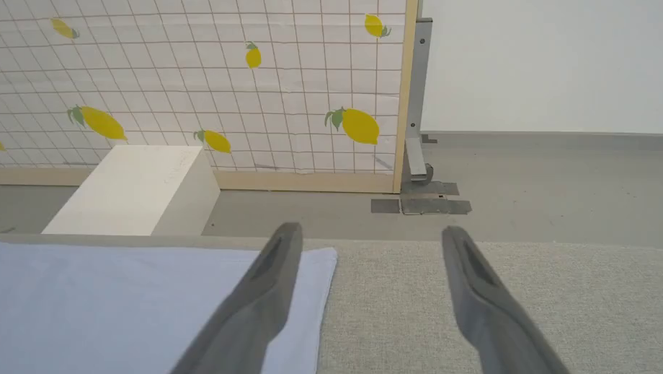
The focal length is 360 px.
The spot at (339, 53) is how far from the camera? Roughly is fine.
64 centimetres

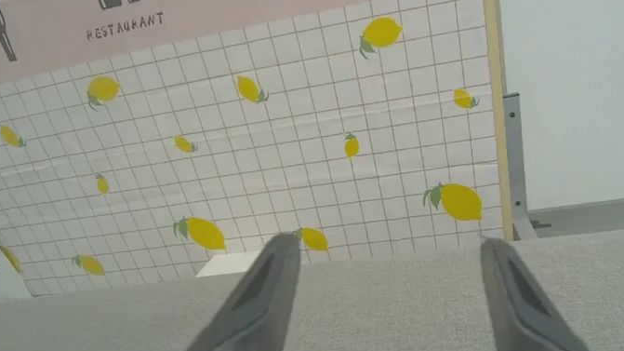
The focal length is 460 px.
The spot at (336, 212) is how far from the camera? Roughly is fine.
95 centimetres

